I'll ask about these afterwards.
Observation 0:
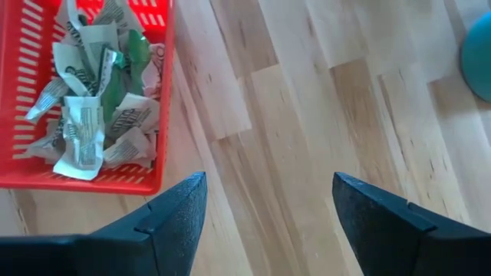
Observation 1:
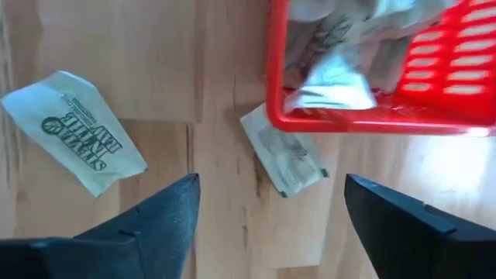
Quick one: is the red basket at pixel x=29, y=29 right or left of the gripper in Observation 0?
left
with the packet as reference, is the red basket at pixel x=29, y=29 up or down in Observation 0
up
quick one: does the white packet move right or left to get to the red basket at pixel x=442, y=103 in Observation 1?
right
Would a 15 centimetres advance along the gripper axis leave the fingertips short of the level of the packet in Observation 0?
no
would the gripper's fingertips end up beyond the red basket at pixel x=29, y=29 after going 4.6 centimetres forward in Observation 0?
no
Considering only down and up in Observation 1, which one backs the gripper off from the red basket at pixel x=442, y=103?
down
